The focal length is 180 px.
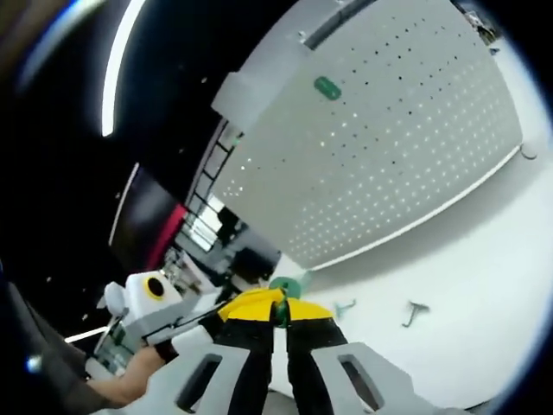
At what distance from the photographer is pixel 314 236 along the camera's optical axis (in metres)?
0.434

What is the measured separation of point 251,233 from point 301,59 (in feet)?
8.586

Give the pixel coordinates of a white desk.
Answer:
(484,259)

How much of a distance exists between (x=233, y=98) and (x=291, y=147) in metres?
2.868

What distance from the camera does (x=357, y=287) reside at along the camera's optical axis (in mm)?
344

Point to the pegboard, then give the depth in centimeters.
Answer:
(389, 147), 24.8 centimeters

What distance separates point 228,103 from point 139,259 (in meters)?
2.747

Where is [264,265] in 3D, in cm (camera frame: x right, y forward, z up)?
(-23.1, 272.6, -79.8)

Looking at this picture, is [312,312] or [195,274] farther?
[195,274]

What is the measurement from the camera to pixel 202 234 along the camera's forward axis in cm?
526.7

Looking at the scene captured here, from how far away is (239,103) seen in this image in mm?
2491

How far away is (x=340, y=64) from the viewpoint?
19.2 cm

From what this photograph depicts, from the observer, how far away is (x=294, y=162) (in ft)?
1.085

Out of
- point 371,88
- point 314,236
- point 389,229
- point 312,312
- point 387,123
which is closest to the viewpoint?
point 312,312

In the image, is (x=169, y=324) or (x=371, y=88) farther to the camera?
(x=371, y=88)

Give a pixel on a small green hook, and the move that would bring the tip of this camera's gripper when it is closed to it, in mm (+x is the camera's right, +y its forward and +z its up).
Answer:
[288,285], offset (-5, 6, 0)

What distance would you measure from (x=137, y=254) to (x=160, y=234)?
223mm

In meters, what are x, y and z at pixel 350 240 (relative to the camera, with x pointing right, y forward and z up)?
(0.164, 0.402, -0.063)

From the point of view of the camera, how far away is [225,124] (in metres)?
3.448

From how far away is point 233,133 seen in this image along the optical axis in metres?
3.552
